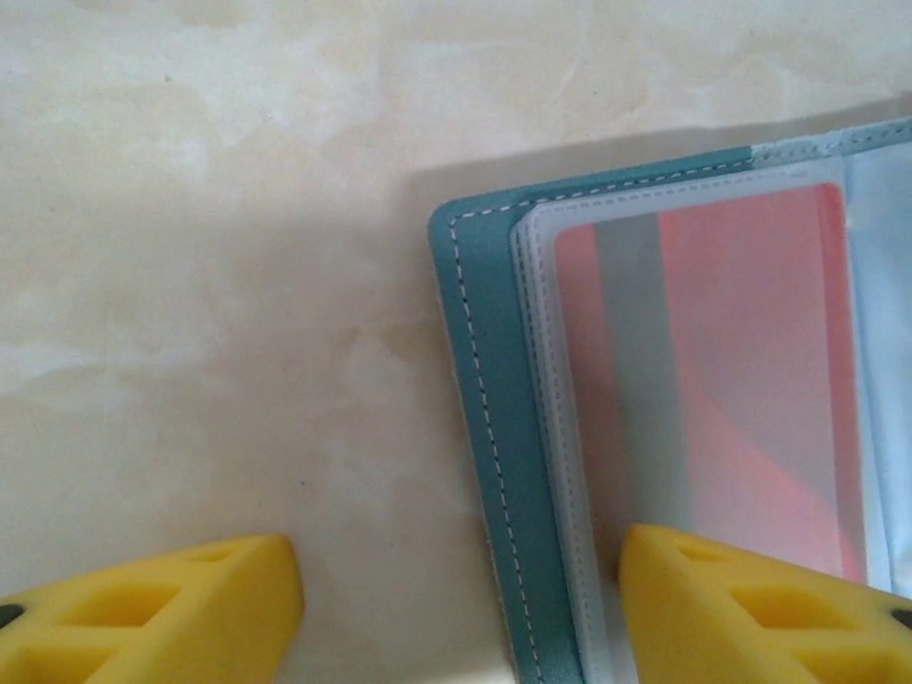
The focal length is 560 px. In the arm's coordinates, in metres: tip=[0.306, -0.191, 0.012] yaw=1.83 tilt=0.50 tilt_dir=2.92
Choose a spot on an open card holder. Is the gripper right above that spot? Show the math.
Open card holder: at (479, 413)
Where the gripper would land: (447, 545)
Offset right in the image ≈ 0.003 m
Offset up in the image ≈ 0.023 m
Image right, in the arm's axes = (cos(yaw), sin(yaw)) = (cos(1.83), sin(1.83)) = (-0.256, 0.967)
Image up, in the arm's axes = (-sin(yaw), cos(yaw)) = (-0.967, -0.256)
Move = offset right × image right + offset up × image up = 0.003 × (-0.256, 0.967) + 0.023 × (-0.967, -0.256) = (-0.023, -0.003) m
Target = tip + move = (0.306, -0.191) + (-0.023, -0.003) = (0.283, -0.194) m
Distance to move = √((-0.023)² + (-0.003)²) = 0.023 m
Lined up (within 0.02 m)? 0.023 ≥ 0.02, so no
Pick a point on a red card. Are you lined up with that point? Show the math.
Red card: at (740, 356)
Where the gripper would land: (447, 545)
Offset right in the image ≈ 0.047 m
Offset up in the image ≈ 0.032 m
Image right, in the arm's axes = (cos(yaw), sin(yaw)) = (cos(1.83), sin(1.83)) = (-0.256, 0.967)
Image up, in the arm's axes = (-sin(yaw), cos(yaw)) = (-0.967, -0.256)
Move = offset right × image right + offset up × image up = 0.047 × (-0.256, 0.967) + 0.032 × (-0.967, -0.256) = (-0.043, 0.037) m
Target = tip + move = (0.306, -0.191) + (-0.043, 0.037) = (0.263, -0.154) m
Distance to move = √((-0.043)² + 0.037²) = 0.057 m
Lined up (within 0.02 m)? 0.057 ≥ 0.02, so no
